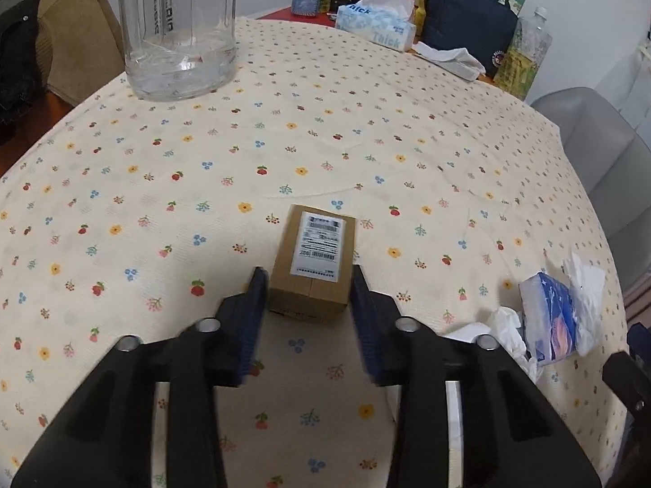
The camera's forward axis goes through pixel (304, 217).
**Using the camera axes x right, y down, z forward, what are the x, y, z coordinates of the white shipping label in millimeters?**
(6, 16, 116)

